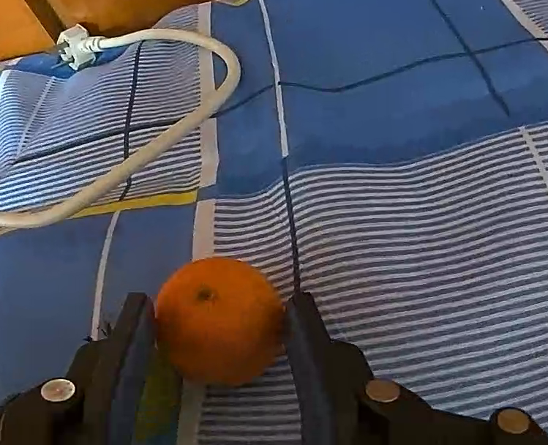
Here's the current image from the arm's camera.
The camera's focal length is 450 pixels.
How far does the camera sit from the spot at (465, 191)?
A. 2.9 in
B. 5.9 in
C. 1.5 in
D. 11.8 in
B
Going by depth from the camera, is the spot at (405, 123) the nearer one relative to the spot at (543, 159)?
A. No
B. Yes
A
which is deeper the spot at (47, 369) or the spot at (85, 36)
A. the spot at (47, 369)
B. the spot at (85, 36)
B
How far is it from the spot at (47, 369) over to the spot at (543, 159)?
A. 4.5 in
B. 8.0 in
B
